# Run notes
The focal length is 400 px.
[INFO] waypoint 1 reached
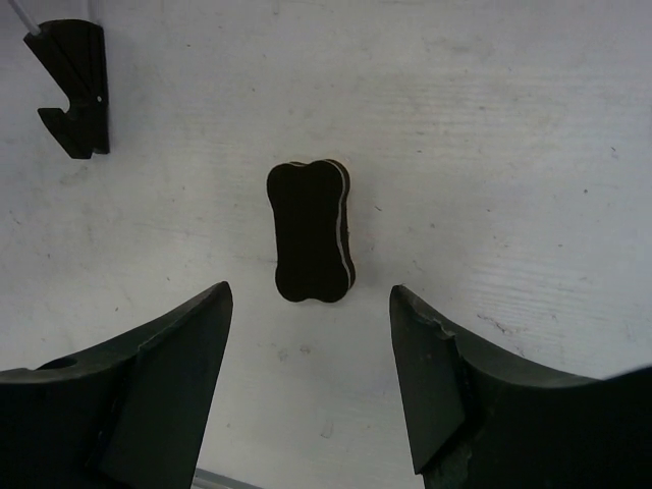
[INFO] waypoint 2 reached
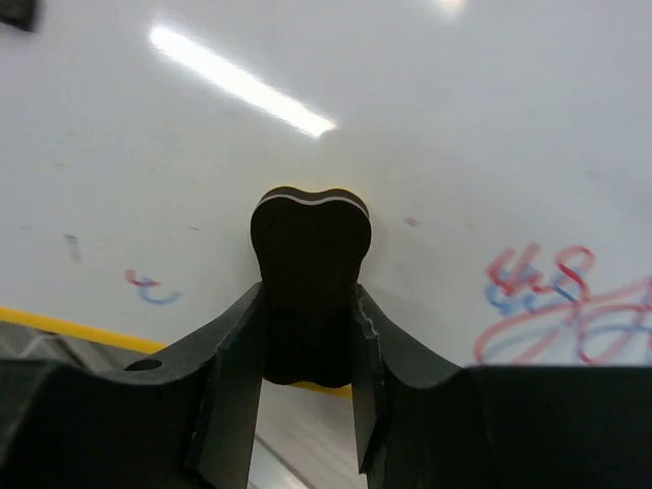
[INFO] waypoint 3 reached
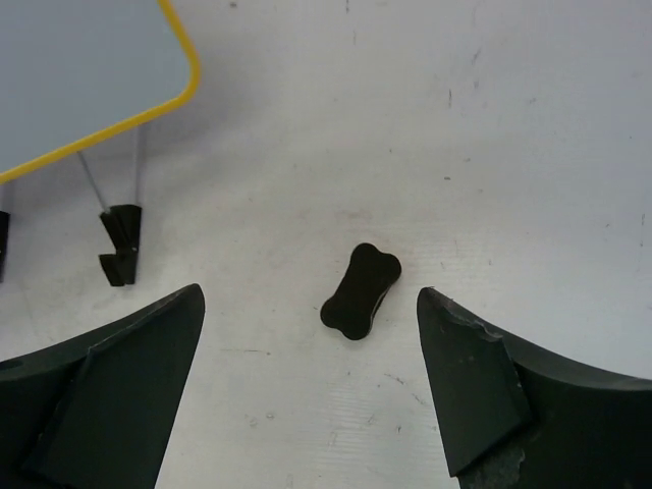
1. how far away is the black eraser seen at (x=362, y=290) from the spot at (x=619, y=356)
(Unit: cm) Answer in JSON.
{"result_cm": 18.7}
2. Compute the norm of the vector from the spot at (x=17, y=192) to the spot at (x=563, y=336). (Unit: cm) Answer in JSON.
{"result_cm": 51.3}
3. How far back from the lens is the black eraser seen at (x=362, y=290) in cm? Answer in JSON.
{"result_cm": 30.3}
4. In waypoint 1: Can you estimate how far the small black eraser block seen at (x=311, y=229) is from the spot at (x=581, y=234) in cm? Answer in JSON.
{"result_cm": 12.5}
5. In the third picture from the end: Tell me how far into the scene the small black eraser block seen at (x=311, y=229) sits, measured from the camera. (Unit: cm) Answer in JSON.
{"result_cm": 19.8}
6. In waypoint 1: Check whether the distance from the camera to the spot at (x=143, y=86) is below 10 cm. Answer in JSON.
{"result": false}
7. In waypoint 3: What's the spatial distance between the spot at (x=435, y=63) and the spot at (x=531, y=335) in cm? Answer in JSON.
{"result_cm": 23.6}
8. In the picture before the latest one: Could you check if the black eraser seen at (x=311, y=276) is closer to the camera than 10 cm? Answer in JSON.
{"result": false}
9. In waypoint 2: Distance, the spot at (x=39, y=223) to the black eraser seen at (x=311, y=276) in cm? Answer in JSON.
{"result_cm": 11.0}
